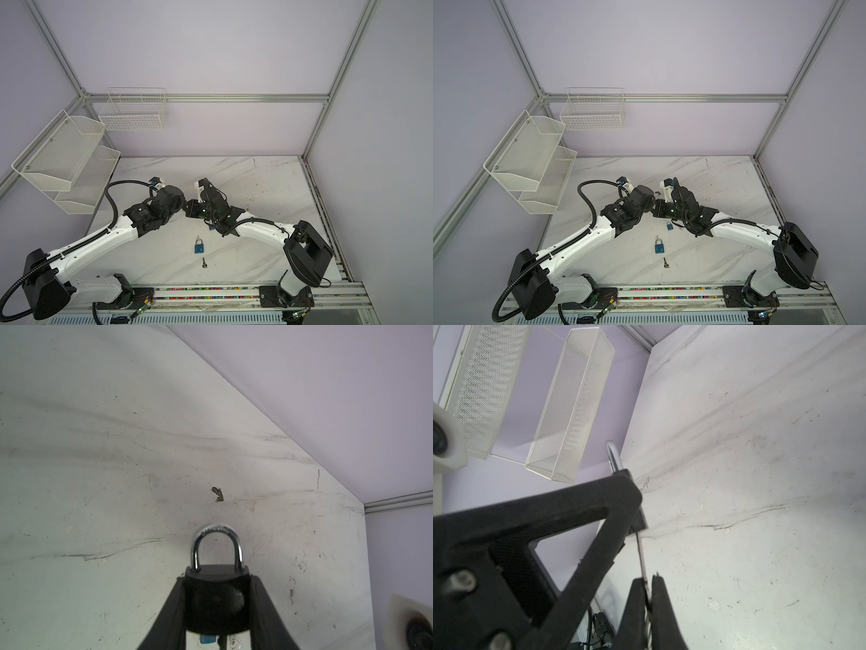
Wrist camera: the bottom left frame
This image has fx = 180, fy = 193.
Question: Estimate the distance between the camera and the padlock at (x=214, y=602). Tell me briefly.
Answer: The camera is 3.3 inches from the padlock at (x=214, y=602).

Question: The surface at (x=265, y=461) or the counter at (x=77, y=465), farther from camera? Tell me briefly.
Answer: the surface at (x=265, y=461)

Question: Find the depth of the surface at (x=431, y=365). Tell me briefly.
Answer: 13.2 inches or so.

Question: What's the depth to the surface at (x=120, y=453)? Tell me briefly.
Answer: Roughly 11.2 inches.

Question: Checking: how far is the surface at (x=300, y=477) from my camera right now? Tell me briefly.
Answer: 20.3 inches.

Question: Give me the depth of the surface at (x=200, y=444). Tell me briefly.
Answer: The surface at (x=200, y=444) sits about 14.4 inches away.

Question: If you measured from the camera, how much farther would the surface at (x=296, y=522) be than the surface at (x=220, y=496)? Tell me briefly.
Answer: Something like 3.8 inches.

